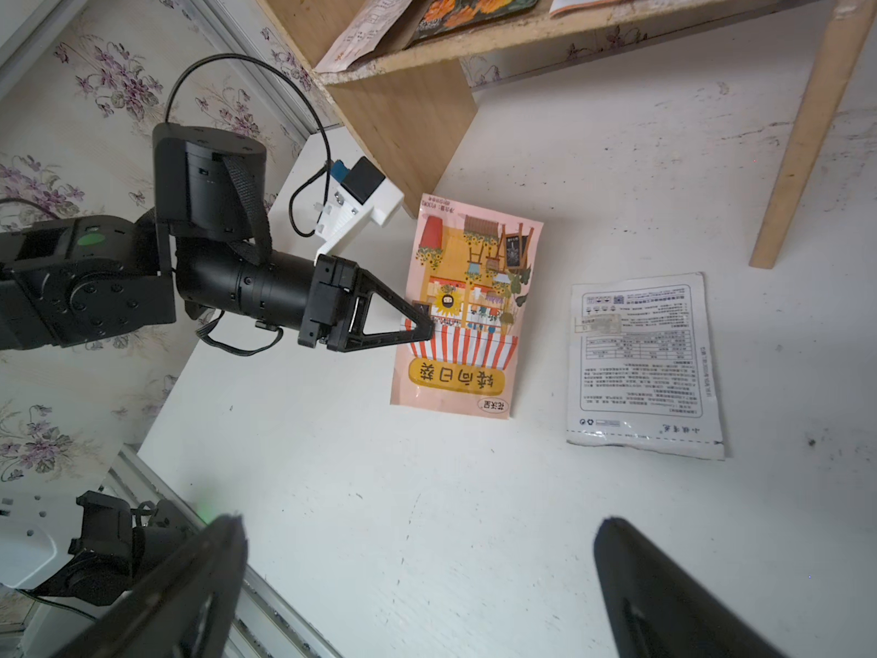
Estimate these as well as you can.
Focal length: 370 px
Distance the end effector must still advance to draw even with the shelf board at (534, 26)? (Unit: centimetres) 22.2 cm
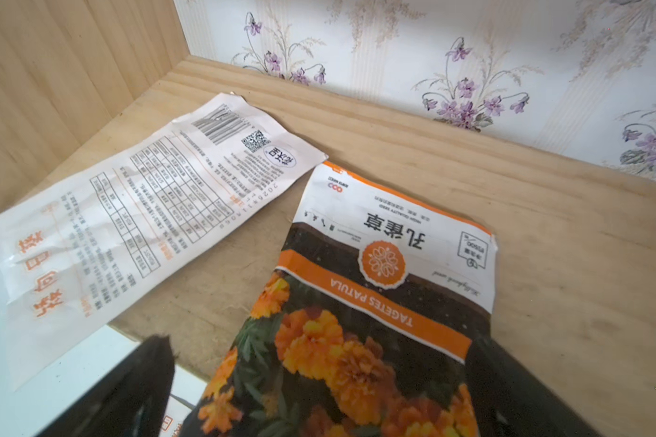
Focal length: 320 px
Distance the end effector must still advance to draw even with the sunflower packet at (339, 378)? (Unit: centimetres) 2.1 cm
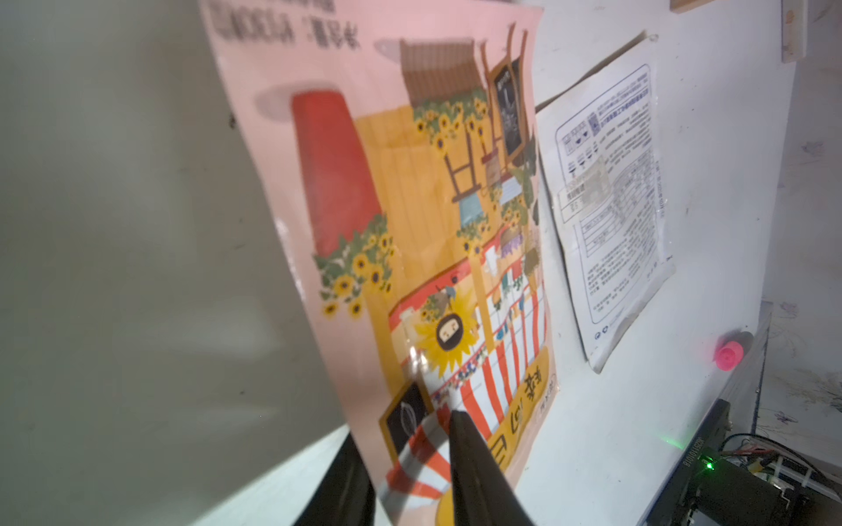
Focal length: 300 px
Distance the end effector must still advance to draw even with the tabletop seed bag at (381, 95)? (Unit: centimetres) 1.2 cm
